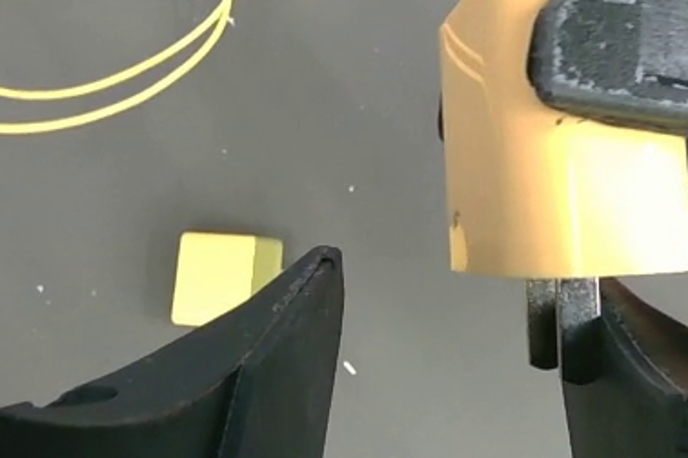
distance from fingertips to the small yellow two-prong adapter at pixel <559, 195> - 6.3cm
